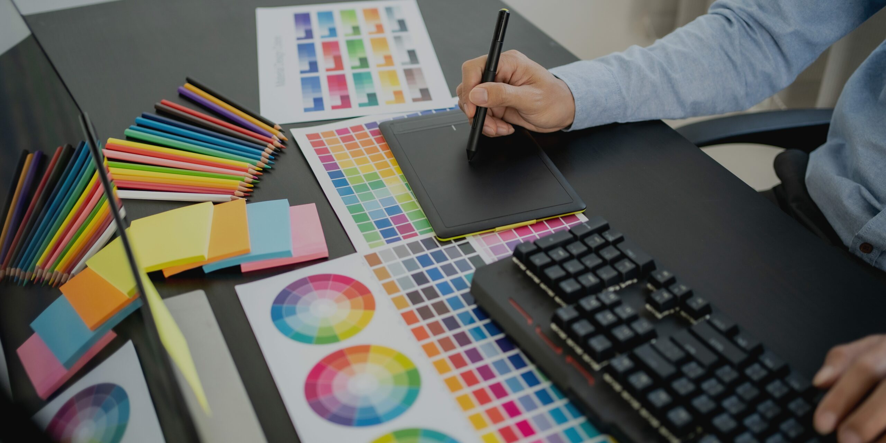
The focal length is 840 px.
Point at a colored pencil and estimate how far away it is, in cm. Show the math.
Pixel: (171, 163)
Endpoints: (104, 152), (258, 177)
Size in pixels = √((258 - 104)² + (177 - 152)²) = 156 px
Physical size ≈ 15.6 cm
Distance = focal length × physical size / size in pixels = 840 × 15.6 / 156 = 84.0 cm
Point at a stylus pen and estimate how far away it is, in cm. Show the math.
Pixel: (487, 79)
Endpoints: (468, 160), (505, 8)
Size in pixels = √((505 - 468)² + (160 - 8)²) = 156 px
Physical size ≈ 16.3 cm
Distance = focal length × physical size / size in pixels = 840 × 16.3 / 156 = 87.8 cm
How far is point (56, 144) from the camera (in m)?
0.72
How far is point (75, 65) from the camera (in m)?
1.02
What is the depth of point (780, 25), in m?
1.01
